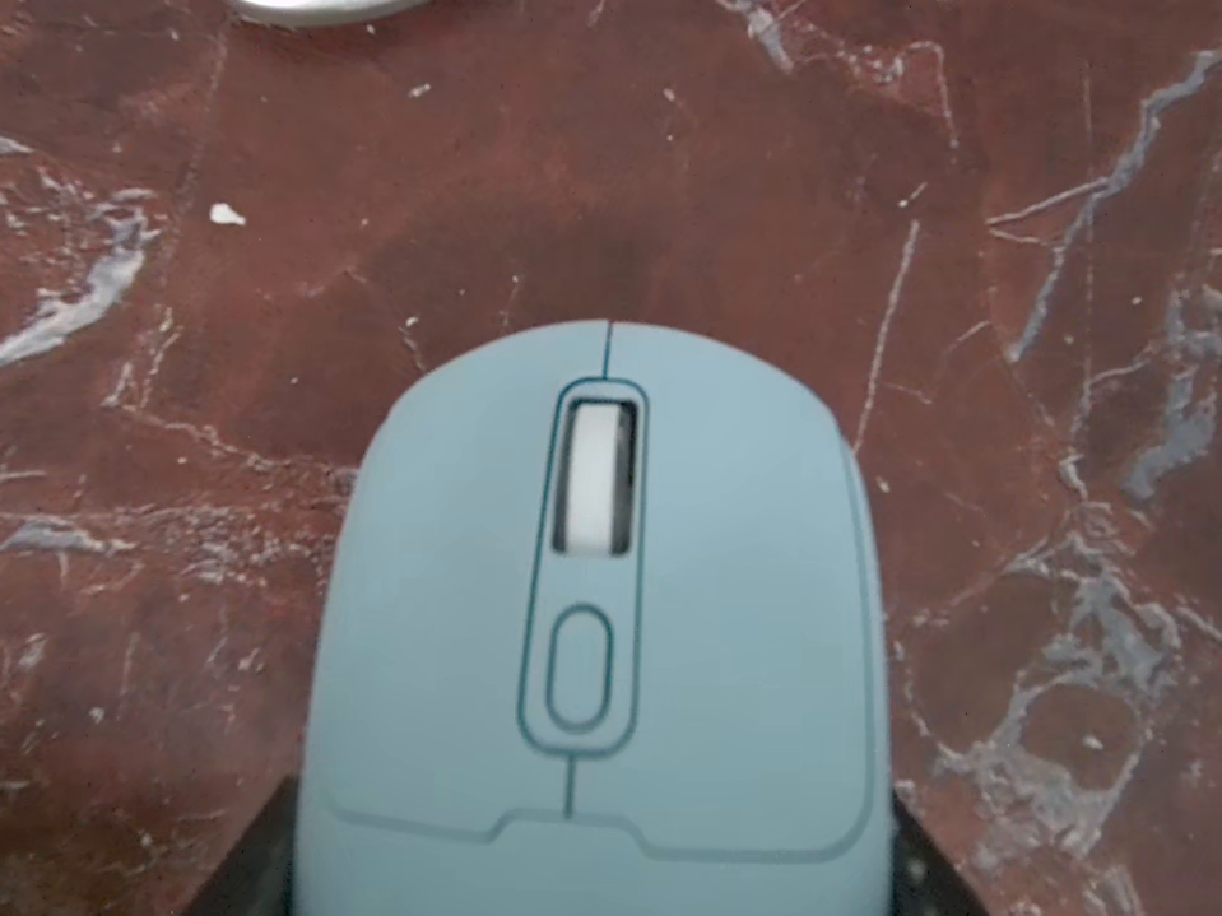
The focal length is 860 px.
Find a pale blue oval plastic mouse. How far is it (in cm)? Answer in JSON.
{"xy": [593, 840], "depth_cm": 7.6}
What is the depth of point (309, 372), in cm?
14.1
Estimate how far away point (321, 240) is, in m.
0.14
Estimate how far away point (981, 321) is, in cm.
15.3
